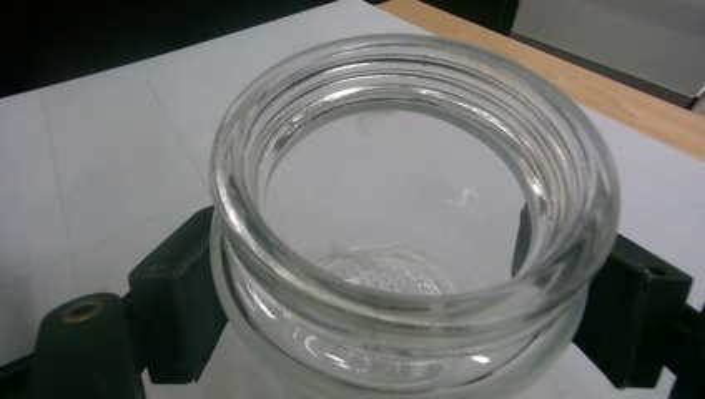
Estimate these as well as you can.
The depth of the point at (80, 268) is 0.222 m.
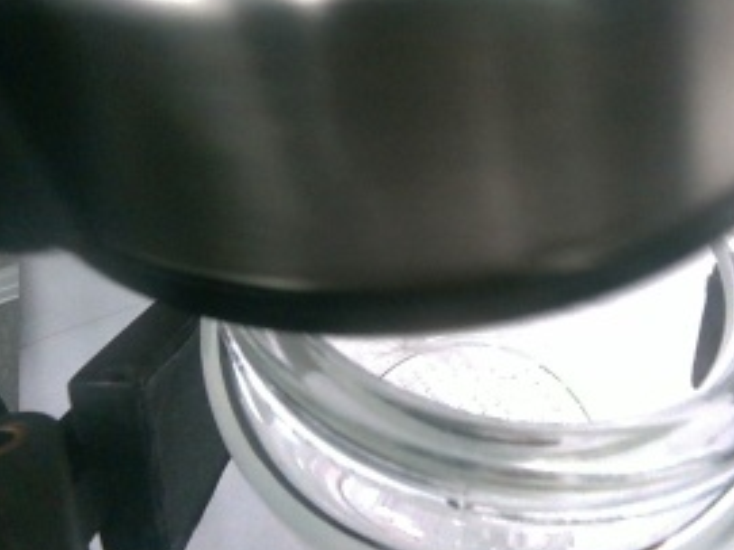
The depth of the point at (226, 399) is 0.077 m.
